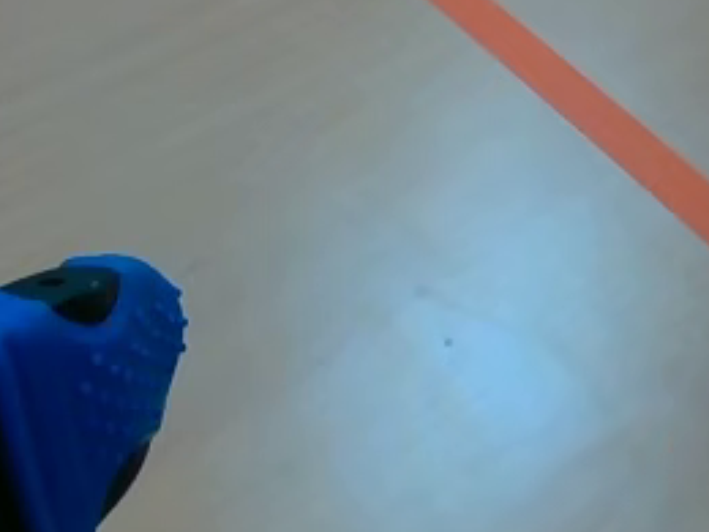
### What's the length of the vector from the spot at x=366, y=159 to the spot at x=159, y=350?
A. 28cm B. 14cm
A

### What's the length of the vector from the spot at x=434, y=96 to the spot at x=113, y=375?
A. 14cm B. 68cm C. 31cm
C

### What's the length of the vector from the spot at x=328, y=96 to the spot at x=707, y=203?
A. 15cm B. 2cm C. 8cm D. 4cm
A

